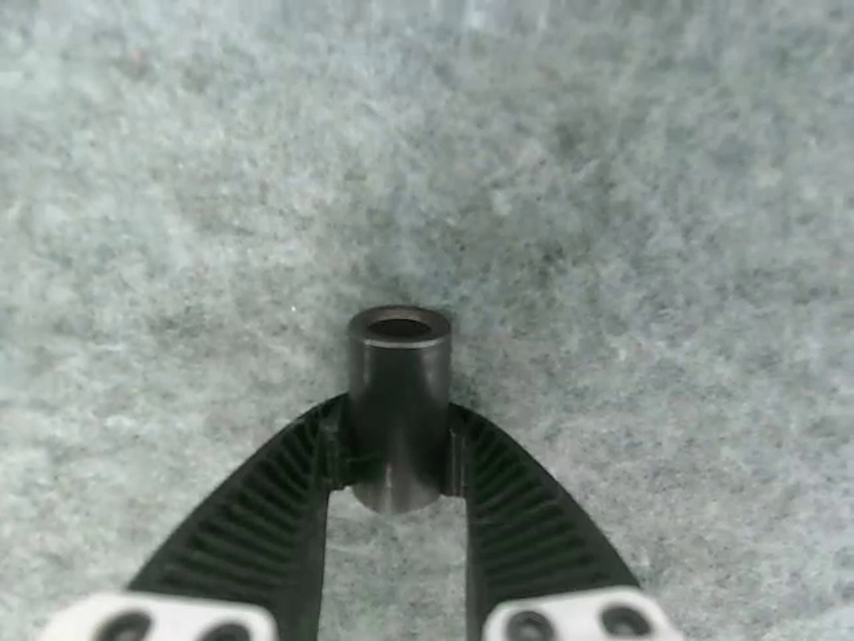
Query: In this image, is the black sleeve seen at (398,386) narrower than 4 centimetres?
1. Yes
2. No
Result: 1. Yes
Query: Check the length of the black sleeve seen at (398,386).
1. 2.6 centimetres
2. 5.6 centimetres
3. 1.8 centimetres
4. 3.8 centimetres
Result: 4. 3.8 centimetres
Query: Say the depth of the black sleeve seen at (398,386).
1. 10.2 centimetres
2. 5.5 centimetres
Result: 1. 10.2 centimetres
